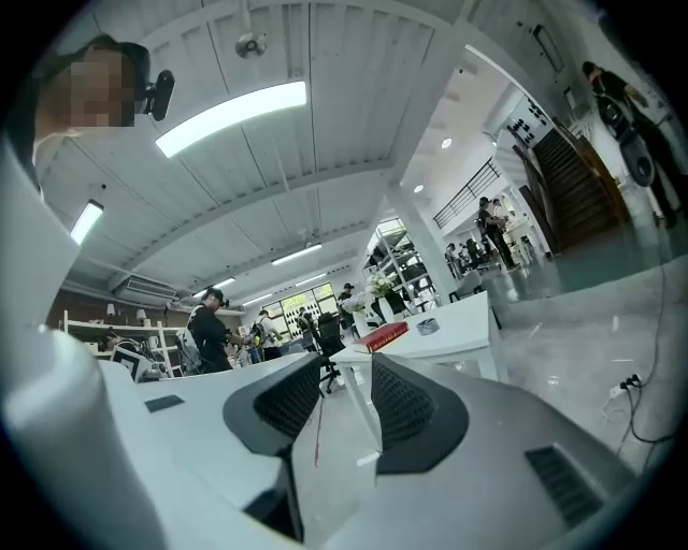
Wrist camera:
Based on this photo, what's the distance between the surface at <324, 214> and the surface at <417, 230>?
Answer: About 1.81 meters, straight-line.
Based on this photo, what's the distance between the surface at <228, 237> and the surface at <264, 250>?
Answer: About 1.00 meters, straight-line.
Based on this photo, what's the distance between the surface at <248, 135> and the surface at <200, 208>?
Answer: About 1.22 meters, straight-line.
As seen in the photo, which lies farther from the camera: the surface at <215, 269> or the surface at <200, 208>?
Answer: I'd go with the surface at <215, 269>.
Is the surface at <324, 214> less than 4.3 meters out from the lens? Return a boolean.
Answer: True
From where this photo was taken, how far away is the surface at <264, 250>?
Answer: The depth is 3.49 meters.
